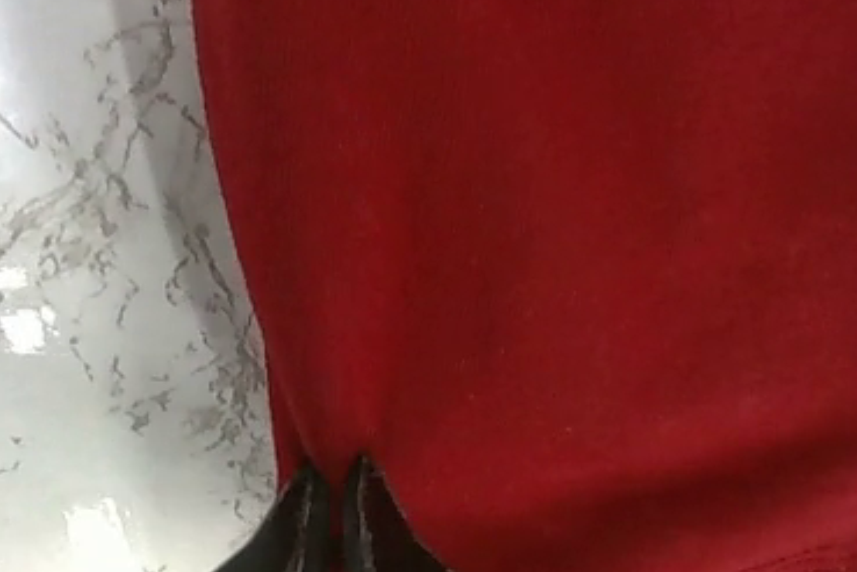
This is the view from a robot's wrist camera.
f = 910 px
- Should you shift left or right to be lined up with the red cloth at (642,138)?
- right
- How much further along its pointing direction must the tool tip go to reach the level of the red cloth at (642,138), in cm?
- 2.1 cm
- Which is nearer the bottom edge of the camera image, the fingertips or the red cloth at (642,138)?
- the fingertips
